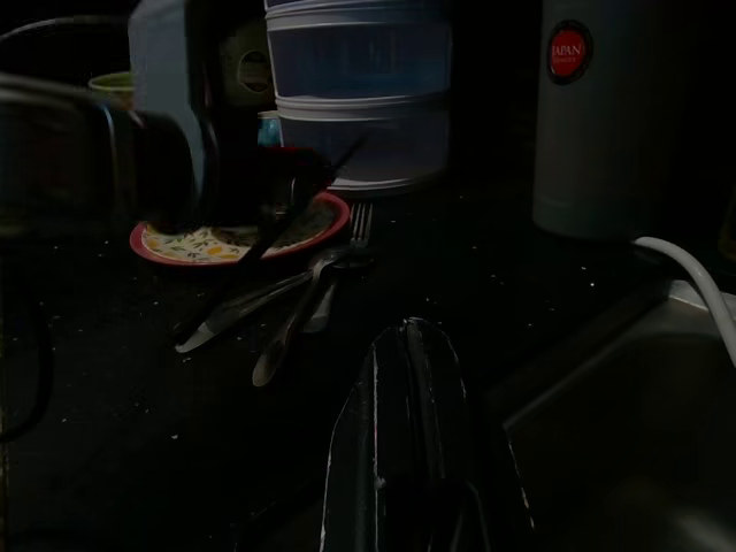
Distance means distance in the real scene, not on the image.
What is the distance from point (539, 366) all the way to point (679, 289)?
0.571 feet

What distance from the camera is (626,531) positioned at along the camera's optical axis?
40.3 centimetres

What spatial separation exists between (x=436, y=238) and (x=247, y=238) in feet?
0.600

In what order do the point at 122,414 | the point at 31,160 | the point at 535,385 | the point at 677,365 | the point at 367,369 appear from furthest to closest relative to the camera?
the point at 677,365
the point at 535,385
the point at 122,414
the point at 31,160
the point at 367,369

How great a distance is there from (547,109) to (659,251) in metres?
0.157

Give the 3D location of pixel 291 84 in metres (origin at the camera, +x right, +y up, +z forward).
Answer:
(-0.094, 0.227, 0.576)

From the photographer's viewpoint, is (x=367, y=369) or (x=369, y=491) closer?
(x=369, y=491)

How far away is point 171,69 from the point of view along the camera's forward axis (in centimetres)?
21.4

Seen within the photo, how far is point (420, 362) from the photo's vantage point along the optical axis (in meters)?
0.087

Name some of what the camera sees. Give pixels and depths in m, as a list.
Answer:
- fork [357,224]: 0.494 m

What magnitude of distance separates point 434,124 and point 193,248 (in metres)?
0.325

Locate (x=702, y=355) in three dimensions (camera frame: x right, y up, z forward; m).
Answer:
(0.255, -0.066, 0.356)

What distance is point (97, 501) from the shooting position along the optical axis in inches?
8.29

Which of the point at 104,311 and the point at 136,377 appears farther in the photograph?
the point at 104,311

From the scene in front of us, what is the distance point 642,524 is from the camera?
1.325 ft

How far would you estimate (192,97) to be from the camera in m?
0.214

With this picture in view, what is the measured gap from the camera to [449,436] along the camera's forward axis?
72 mm

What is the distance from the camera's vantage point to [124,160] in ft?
0.624
